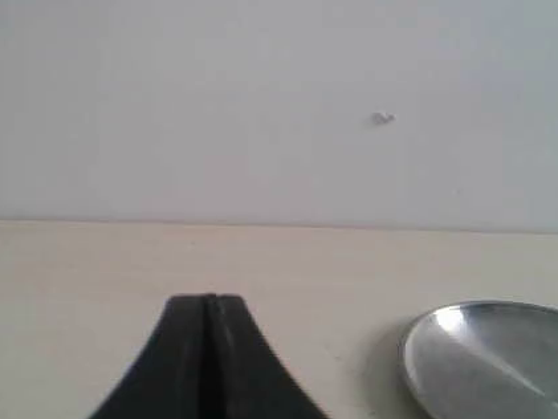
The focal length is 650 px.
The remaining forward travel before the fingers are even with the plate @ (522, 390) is 265 mm.
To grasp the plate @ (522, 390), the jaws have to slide right.
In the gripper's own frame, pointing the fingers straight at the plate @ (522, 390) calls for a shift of 215 mm right and 226 mm down.
